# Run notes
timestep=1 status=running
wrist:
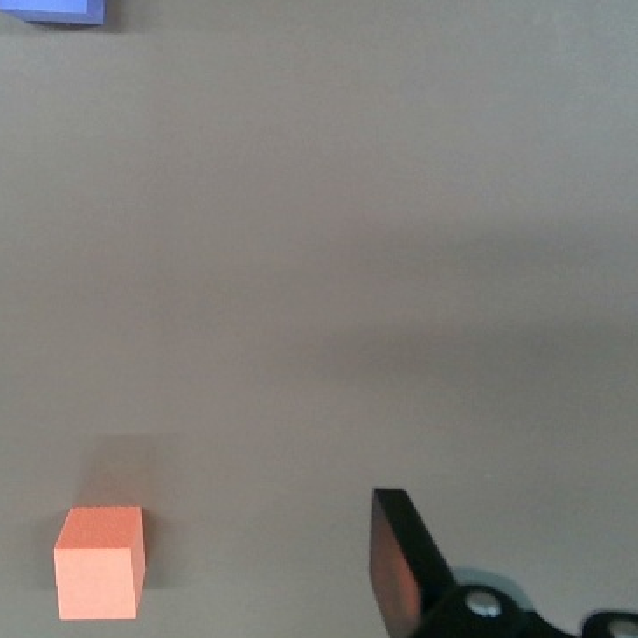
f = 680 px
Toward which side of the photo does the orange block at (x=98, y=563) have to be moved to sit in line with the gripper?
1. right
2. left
1
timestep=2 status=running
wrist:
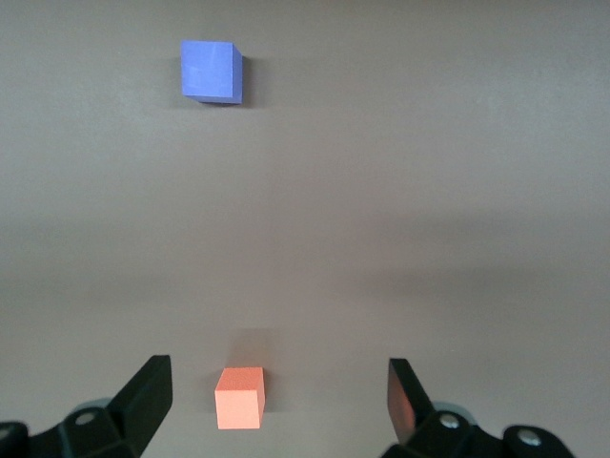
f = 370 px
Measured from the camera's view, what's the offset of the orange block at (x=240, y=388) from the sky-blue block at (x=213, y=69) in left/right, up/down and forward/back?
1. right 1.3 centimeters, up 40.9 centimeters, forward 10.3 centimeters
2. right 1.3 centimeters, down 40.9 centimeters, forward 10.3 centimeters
2
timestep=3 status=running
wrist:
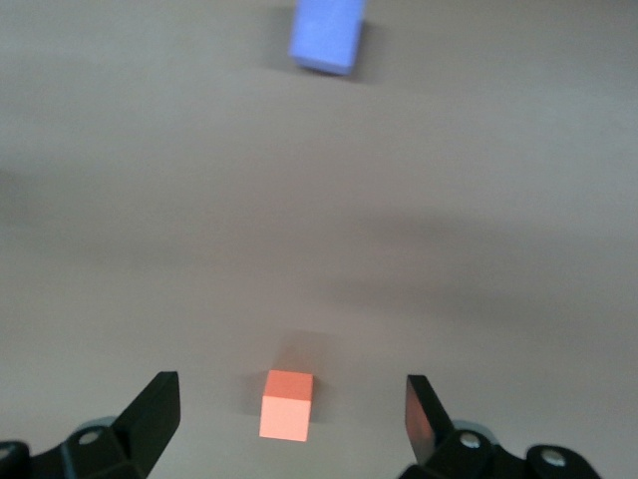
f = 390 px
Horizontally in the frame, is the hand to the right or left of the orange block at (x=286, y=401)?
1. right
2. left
1
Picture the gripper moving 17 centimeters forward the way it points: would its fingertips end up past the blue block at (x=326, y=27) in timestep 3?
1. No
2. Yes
1
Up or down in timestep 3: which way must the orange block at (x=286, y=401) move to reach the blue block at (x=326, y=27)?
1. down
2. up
2
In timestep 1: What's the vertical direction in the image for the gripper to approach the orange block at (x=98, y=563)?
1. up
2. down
2
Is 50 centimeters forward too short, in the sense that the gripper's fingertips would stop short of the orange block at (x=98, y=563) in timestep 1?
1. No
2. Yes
1
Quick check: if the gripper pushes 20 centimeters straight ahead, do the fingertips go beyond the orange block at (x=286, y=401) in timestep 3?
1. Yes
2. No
2
